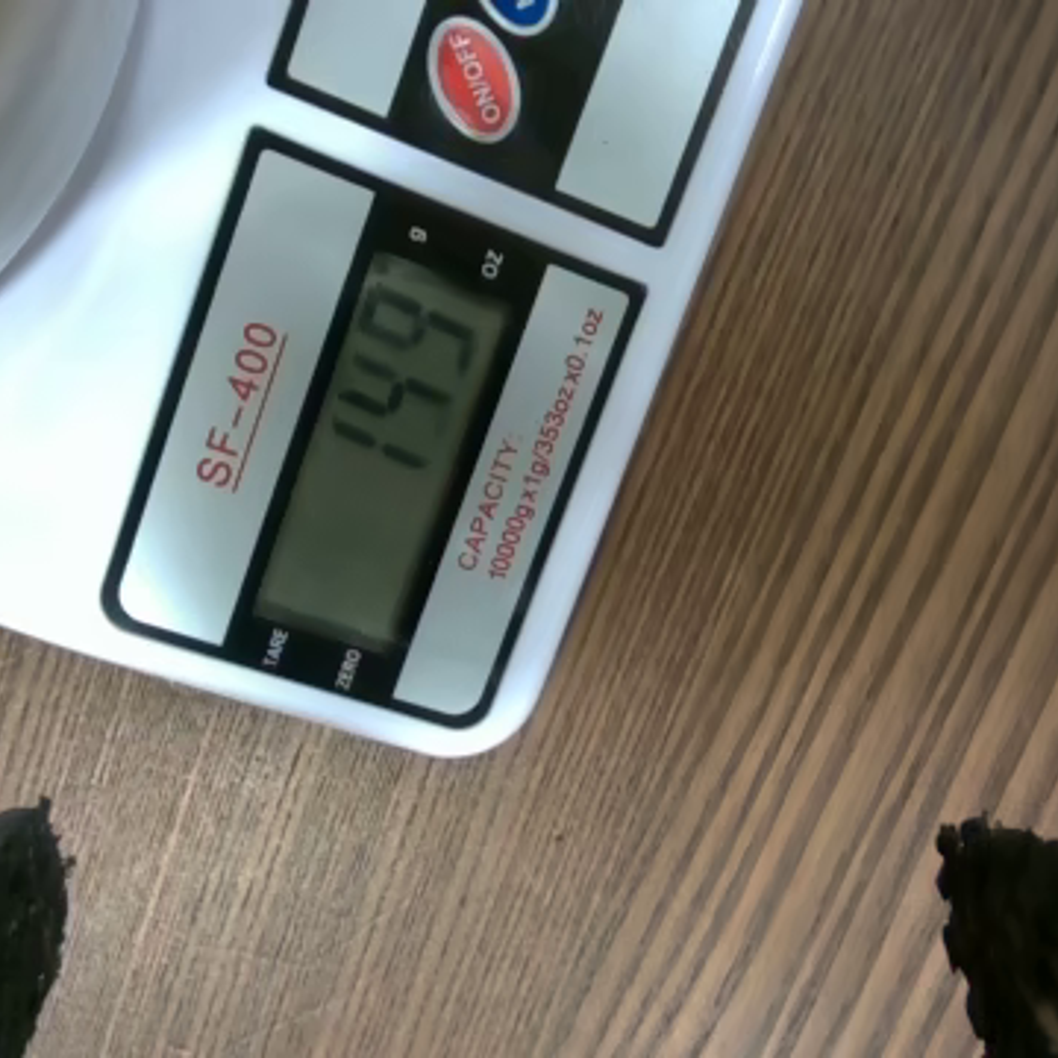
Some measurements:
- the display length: 2 inches
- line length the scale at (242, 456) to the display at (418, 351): 1 inch
